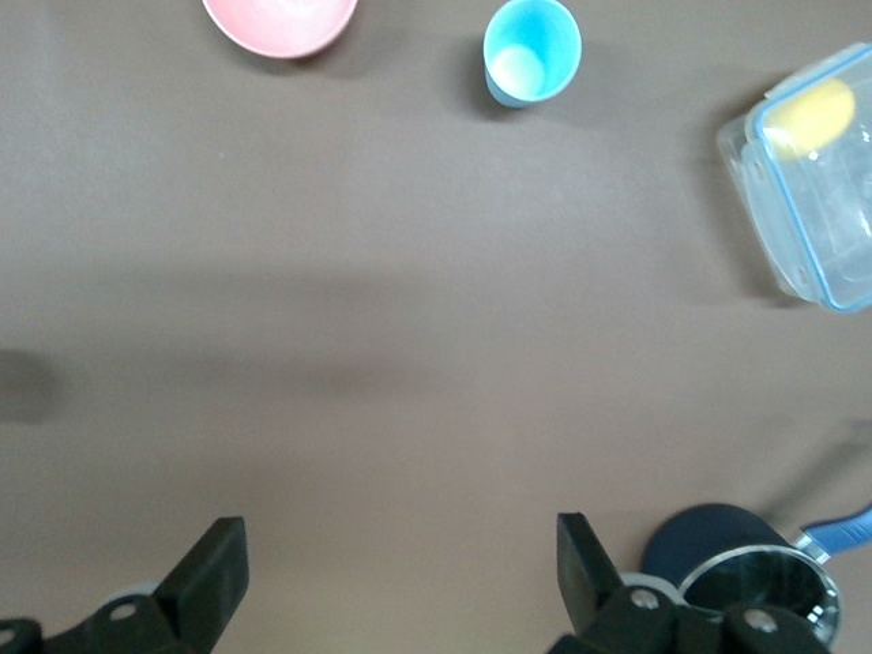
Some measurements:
To center the gripper on the cup located at (532, 34), go left or right?
My answer: right.

Is the gripper going to be short of the cup located at (532, 34) even after moving 51 cm in the direction it points?
Nope.

